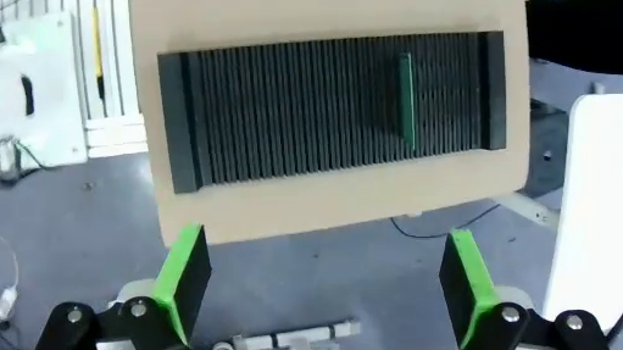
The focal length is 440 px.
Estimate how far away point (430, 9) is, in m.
0.615
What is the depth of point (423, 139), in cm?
61.3
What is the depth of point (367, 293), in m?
1.668
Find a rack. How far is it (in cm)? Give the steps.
Position in the image: (294, 118)
Opposite edges: (329, 39), (342, 168)
Span in the image = √((342 − 329)² + (168 − 39)²) = 130 px
Physical span ≈ 17.5 cm
Depth = focal length × physical span ÷ span in the image = 440 × 17.5 ÷ 130 = 59.2 cm
